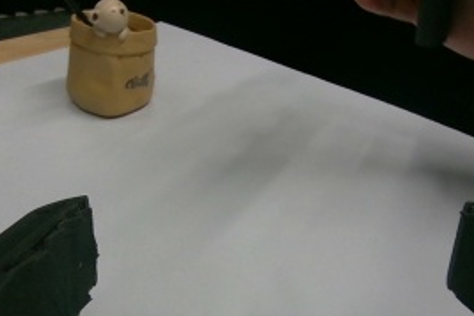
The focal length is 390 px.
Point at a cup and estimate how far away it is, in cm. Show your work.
Pixel: (110, 64)
Endpoints: (70, 51), (153, 57)
Size in the image = sqrt((153 - 70)^2 + (57 - 51)^2) = 83 px
Physical size: about 7.3 cm
Distance = focal length * physical size / size in the image = 390 * 7.3 / 83 = 34.3 cm
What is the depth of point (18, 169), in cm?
28.5
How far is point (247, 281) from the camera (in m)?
0.247
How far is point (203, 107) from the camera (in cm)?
42.2
